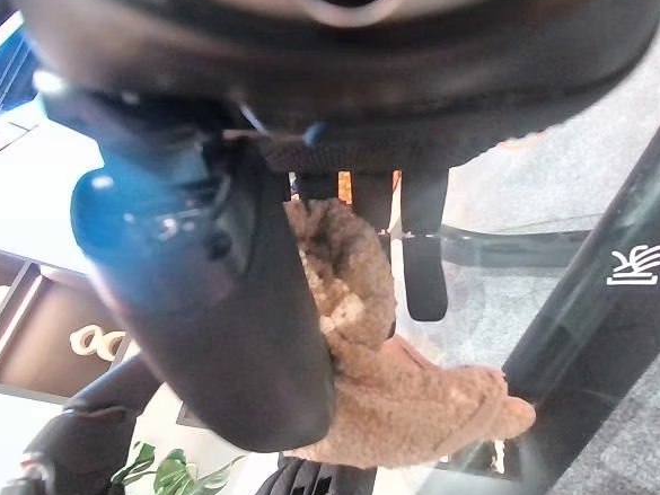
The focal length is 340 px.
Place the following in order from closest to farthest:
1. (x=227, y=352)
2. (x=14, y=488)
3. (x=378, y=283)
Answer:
(x=227, y=352)
(x=378, y=283)
(x=14, y=488)

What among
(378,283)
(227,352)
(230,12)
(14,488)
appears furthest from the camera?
(14,488)

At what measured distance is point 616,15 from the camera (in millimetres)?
41

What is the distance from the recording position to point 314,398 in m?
0.080

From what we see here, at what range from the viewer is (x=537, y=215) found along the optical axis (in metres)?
0.703

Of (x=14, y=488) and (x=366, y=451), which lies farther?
(x=14, y=488)

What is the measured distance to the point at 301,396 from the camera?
7.7 cm

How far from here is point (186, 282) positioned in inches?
2.18

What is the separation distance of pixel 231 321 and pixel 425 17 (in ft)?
0.175

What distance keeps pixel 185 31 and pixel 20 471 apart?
0.180 metres

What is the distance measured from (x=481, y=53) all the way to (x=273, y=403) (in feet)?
0.243

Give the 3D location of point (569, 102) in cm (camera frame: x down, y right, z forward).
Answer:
(-2.2, 3.6, 5.1)

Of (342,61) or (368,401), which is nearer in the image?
(342,61)

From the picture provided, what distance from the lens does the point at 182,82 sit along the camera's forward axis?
1.93 inches

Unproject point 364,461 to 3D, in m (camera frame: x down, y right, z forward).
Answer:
(0.063, 0.010, 0.096)

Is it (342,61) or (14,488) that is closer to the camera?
(342,61)

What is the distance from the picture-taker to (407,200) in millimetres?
114

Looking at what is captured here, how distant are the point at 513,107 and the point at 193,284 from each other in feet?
0.186

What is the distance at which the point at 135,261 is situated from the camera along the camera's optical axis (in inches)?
2.11

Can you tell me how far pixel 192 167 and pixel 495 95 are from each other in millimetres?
46

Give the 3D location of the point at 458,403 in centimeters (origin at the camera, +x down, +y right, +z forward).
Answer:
(4.7, 3.9, 9.9)

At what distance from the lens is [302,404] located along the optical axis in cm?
7.8

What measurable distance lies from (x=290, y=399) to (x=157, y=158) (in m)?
0.056
